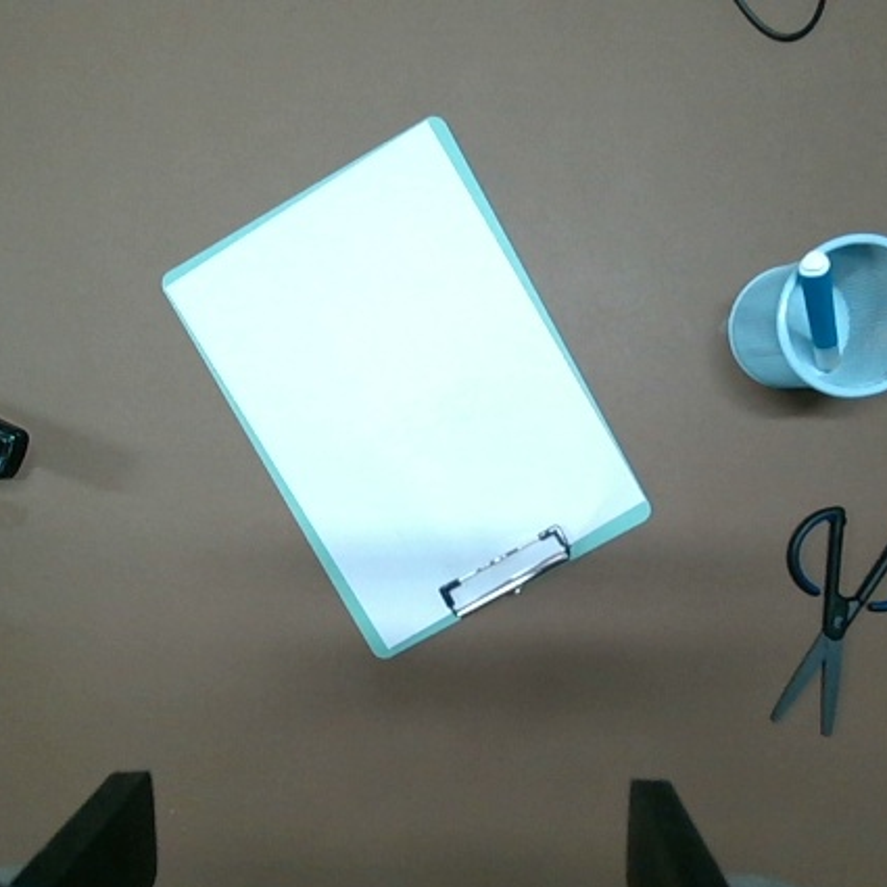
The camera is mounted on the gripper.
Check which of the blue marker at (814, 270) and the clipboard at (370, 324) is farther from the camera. clipboard
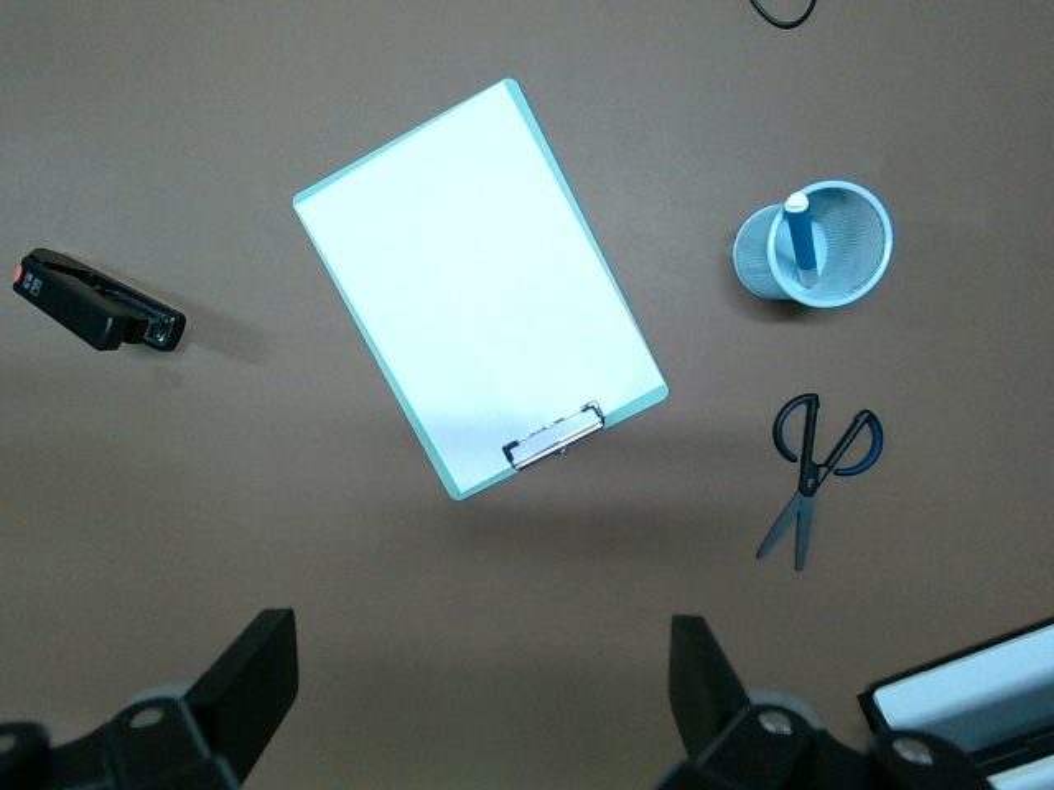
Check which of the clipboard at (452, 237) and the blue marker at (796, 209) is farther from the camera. clipboard
